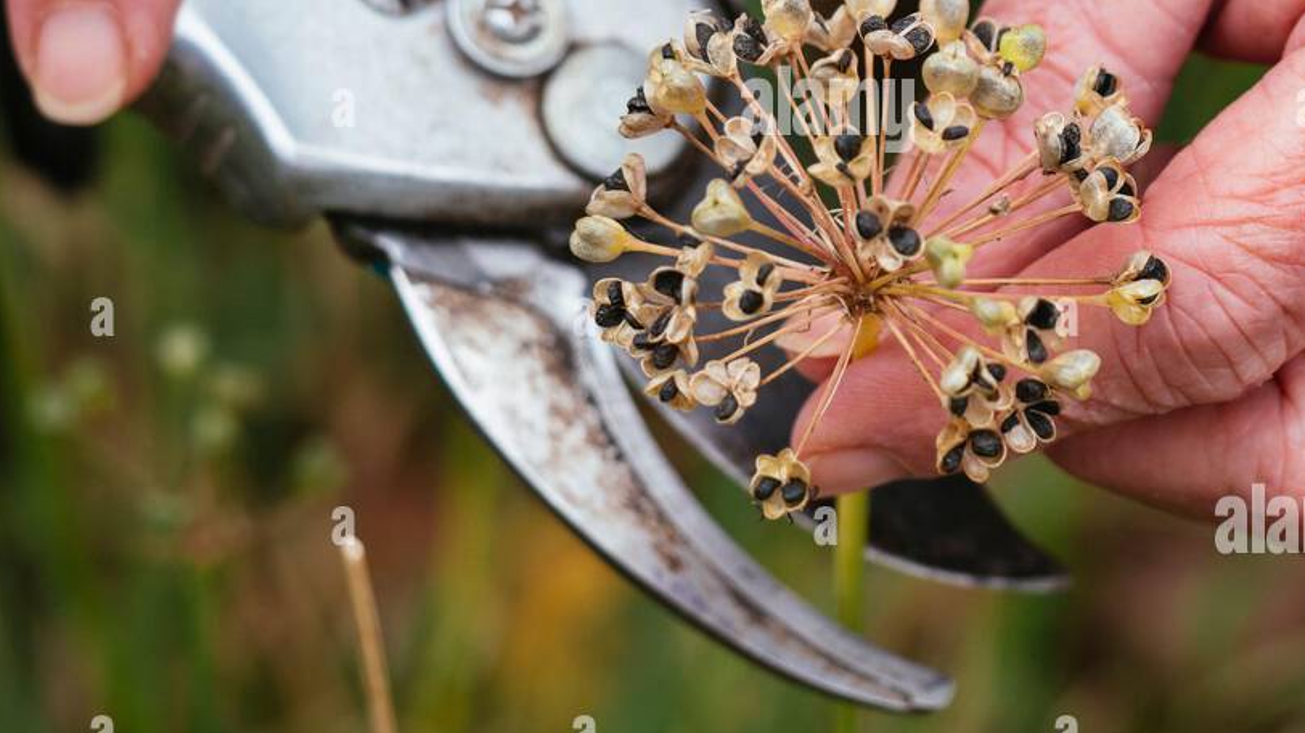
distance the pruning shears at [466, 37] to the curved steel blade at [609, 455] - 4.3 cm
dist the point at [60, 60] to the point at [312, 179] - 2.5 cm
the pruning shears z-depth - 29.4 cm
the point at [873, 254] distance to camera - 24.8 cm
